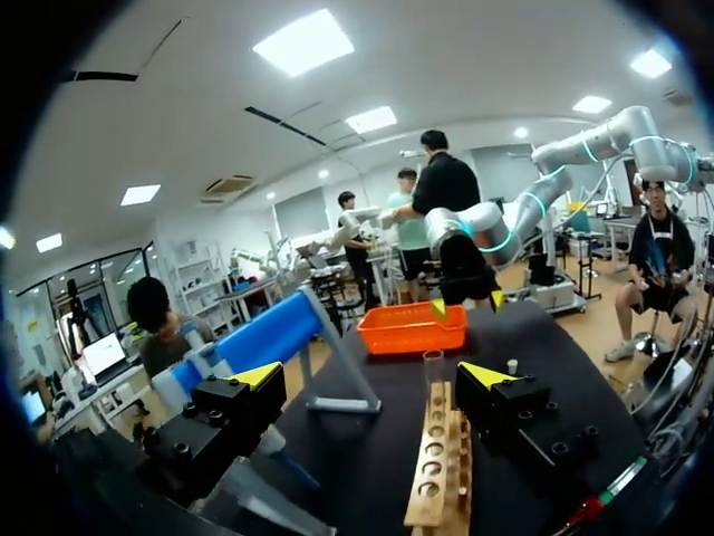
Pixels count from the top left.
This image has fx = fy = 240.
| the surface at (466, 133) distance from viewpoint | 3.416 metres |
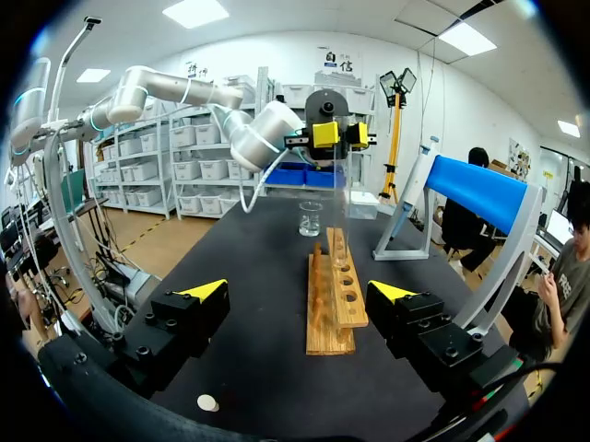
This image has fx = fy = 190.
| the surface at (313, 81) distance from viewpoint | 1.997 metres |
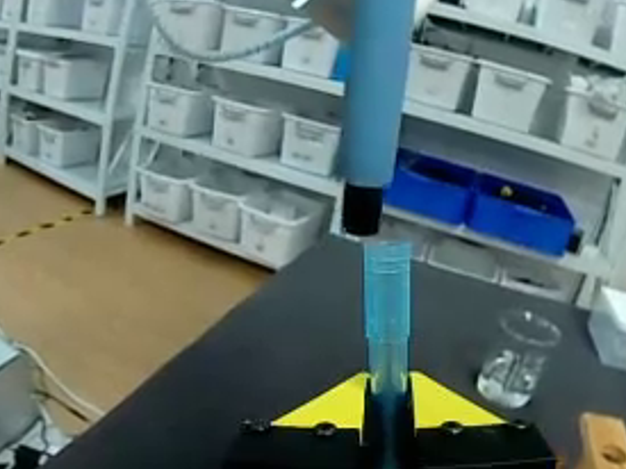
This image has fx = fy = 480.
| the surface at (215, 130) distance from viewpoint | 2.196 metres |
